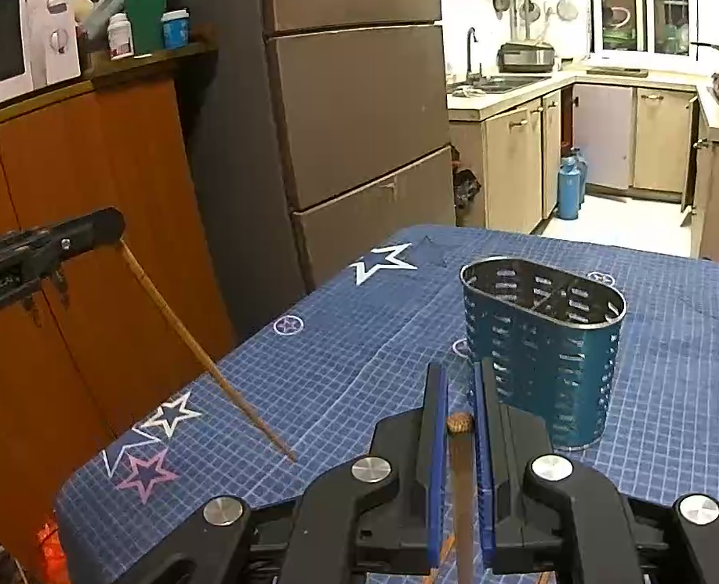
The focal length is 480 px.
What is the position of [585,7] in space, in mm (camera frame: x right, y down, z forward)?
(1480, -1959, 2623)

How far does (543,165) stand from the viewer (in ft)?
7.43

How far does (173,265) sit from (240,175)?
24.8 centimetres

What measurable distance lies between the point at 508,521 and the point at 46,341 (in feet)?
3.26

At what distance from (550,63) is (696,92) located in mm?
1015

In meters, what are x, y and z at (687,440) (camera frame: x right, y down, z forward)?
(0.295, 0.149, 0.358)

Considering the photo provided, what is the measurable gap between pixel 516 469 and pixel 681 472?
1.235 ft

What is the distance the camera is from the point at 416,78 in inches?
43.67

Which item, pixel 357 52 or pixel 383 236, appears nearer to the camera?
pixel 357 52

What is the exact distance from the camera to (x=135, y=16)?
0.78 meters

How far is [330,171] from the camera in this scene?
98.2cm

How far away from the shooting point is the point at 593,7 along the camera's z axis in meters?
2.66

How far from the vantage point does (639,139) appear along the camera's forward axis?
2.45 m

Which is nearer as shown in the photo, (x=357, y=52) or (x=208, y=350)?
(x=357, y=52)

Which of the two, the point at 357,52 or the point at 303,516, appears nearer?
the point at 303,516

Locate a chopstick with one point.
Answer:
(461, 506)

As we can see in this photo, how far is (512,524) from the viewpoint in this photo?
6.7 cm

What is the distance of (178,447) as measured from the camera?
482 mm
